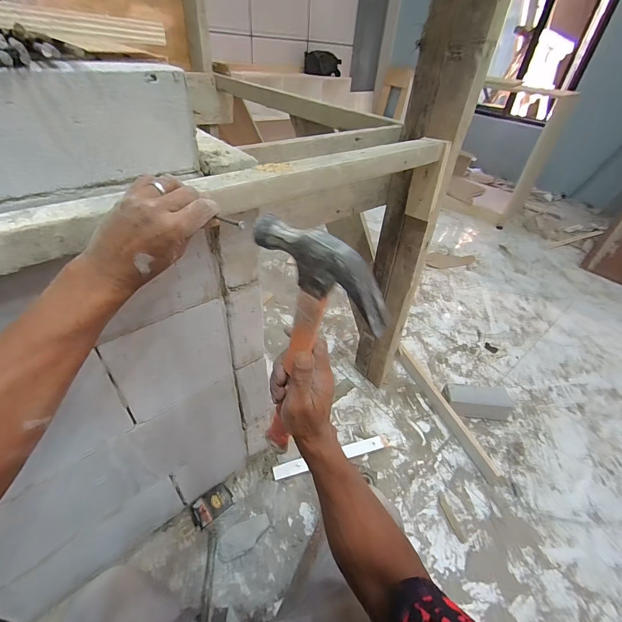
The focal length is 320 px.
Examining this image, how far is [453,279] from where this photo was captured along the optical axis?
1.683 m

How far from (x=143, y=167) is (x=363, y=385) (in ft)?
3.159

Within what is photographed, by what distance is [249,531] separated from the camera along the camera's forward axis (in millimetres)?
780

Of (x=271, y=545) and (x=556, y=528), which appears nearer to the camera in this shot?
(x=271, y=545)

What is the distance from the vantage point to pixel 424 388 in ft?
3.713

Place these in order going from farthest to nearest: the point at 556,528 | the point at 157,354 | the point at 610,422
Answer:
the point at 610,422
the point at 556,528
the point at 157,354

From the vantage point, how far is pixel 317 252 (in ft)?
0.822

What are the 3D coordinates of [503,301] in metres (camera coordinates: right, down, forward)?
(0.933, -0.044, 1.554)

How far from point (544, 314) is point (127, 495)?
174.4 cm

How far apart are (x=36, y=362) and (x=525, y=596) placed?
105.0 centimetres

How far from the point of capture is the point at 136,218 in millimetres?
278

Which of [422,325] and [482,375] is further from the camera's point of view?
[422,325]

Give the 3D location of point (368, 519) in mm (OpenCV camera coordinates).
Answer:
(65, 234, 359)

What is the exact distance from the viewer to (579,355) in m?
1.326

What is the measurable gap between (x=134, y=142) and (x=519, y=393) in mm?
1314

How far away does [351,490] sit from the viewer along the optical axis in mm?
359

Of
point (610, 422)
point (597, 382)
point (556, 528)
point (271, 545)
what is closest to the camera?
point (271, 545)

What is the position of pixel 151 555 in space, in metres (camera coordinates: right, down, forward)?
(-0.370, 0.565, 0.741)

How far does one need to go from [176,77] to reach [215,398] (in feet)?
1.800

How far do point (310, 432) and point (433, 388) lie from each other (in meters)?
0.891

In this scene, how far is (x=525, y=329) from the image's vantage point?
4.647 feet

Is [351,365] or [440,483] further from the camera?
[351,365]

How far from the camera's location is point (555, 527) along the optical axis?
846mm
